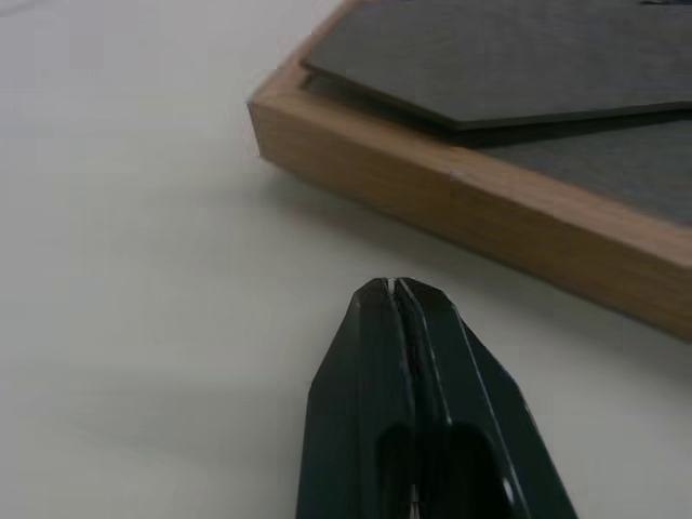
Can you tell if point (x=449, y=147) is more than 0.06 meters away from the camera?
yes
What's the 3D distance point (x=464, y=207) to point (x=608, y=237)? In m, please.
Straight-line distance, point (x=464, y=207) to point (x=608, y=237): 0.031 meters.
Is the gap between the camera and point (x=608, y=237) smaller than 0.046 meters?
no
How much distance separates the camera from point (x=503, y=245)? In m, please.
Point (x=503, y=245) lies at roughly 0.101 meters from the camera.
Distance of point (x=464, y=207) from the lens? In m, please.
The depth at point (x=464, y=207) is 0.100 meters.
